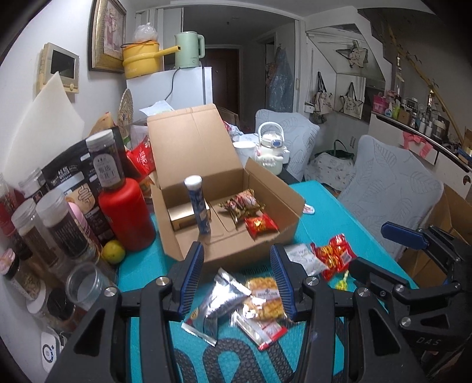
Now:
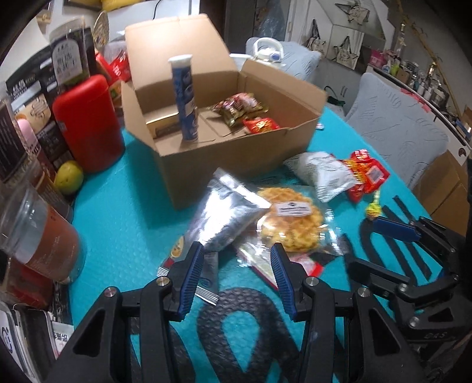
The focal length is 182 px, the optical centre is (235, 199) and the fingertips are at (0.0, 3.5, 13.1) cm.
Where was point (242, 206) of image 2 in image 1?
[233, 293]
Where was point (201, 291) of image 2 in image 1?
[206, 337]
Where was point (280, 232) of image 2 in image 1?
[256, 308]
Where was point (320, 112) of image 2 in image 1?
[300, 215]
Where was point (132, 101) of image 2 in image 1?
[160, 203]
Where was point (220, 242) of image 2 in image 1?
[218, 313]
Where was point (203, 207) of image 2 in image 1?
[210, 292]
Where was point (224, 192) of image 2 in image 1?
[224, 284]
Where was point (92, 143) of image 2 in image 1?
[133, 233]
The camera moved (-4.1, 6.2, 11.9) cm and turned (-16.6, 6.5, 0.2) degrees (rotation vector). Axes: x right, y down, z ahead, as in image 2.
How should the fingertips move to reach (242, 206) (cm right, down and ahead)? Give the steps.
Same point in image 1: (233, 293)
Lens distortion: small
Without the rotation = (233, 293) rotated by (16.6, -6.5, -0.2) degrees = (214, 234)
Shift in x = 214 - 242 = -28 px
Pixels from centre = 214 - 235 = -21 px
Depth = (focal length * move right - pixels from centre * move ahead) / shift = (182 * (-4.1) - (-21) * 11.9) / (-28) = (-746.2 - (-249.9)) / (-28) = -496.3 / (-28) = 17.7 cm
Right of the camera = (x - centre x) * depth / focal length = (242 - 235) * 17.7 / 182 = 0.7 cm
Down from the camera = (y - centre y) * depth / focal length = (206 - 199) * 17.7 / 182 = 0.7 cm
Offset = (right, down, depth) - fingertips = (0.7, 0.7, 17.7) - (0.0, 3.5, 13.1) = (0.7, -2.8, 4.6) cm
Between the fingers? no
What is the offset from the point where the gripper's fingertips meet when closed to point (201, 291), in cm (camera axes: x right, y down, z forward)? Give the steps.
Same point in image 1: (206, 337)
Lens distortion: too large to triangulate
Depth ~ 15.4 cm
Right of the camera ~ -3.2 cm
Down from the camera ~ 8.7 cm
Offset = (right, down, depth) - fingertips = (-3.2, 8.7, 15.4) - (0.0, 3.5, 13.1) = (-3.2, 5.2, 2.3) cm
Between the fingers? no
